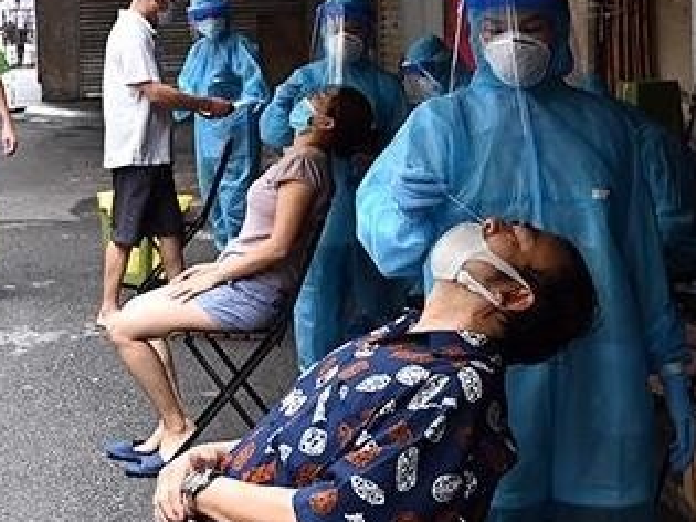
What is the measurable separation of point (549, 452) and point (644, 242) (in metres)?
0.51

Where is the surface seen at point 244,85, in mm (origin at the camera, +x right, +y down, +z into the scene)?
(-528, -897, 11615)

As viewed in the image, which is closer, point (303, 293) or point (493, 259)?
point (493, 259)

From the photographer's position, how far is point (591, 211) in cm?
470

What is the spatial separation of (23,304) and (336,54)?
3.15 m

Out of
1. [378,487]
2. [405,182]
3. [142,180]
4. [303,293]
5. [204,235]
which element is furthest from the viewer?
[204,235]

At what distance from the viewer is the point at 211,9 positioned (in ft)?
38.8

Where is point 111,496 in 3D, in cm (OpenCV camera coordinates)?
(-79, 79, 768)

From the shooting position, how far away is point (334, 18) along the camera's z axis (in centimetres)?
943

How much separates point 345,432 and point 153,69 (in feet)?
22.8

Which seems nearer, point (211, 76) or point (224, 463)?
point (224, 463)

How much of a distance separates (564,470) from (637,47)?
9.77m

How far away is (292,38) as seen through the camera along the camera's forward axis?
23843 millimetres

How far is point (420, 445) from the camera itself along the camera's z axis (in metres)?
3.72

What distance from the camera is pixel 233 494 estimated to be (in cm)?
386

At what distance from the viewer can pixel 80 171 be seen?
1950cm

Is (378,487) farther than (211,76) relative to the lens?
No

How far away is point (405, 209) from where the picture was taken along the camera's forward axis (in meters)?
4.78

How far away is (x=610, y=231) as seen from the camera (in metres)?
4.72

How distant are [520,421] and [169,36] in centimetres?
2443

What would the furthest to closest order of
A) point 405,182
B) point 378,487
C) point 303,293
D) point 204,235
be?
1. point 204,235
2. point 303,293
3. point 405,182
4. point 378,487

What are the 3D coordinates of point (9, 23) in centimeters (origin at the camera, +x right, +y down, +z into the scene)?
(-669, -471, 4550)

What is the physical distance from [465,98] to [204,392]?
4.75 metres
